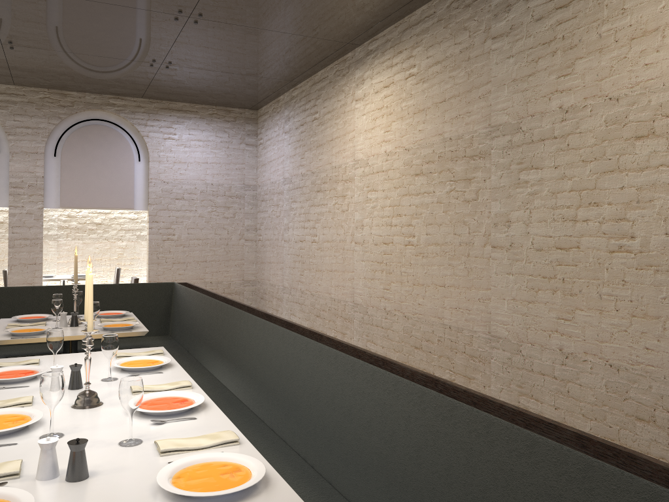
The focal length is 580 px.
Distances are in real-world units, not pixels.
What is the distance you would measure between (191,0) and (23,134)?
16.3ft

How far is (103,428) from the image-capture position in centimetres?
223

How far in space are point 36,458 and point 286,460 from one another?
1.16 metres

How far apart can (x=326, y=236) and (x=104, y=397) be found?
17.9ft

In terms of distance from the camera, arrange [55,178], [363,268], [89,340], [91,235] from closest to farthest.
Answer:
[89,340] < [363,268] < [55,178] < [91,235]

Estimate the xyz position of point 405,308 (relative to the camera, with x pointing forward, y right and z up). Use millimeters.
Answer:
(6148, 753, -865)

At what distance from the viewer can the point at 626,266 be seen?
3.75 m

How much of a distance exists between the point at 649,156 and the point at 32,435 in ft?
11.9

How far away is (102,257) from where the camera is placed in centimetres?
1107

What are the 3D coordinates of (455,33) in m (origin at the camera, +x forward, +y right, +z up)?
(5.42, 1.13, 1.81)

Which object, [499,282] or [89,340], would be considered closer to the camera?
[89,340]

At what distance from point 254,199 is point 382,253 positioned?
477 centimetres

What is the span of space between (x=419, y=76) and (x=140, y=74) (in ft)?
14.9

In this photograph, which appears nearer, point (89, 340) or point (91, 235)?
point (89, 340)

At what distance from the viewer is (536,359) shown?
445 centimetres

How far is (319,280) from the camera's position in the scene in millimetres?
8212

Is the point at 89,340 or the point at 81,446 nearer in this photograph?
the point at 81,446

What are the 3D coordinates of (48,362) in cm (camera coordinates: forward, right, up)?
(337, -166, -79)

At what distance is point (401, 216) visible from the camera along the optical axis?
246 inches

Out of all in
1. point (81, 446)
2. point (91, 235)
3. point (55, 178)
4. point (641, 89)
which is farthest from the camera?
point (91, 235)

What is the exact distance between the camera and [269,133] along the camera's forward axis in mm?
10256

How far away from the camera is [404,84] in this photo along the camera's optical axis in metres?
6.21

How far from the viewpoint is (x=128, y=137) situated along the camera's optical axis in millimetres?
10015
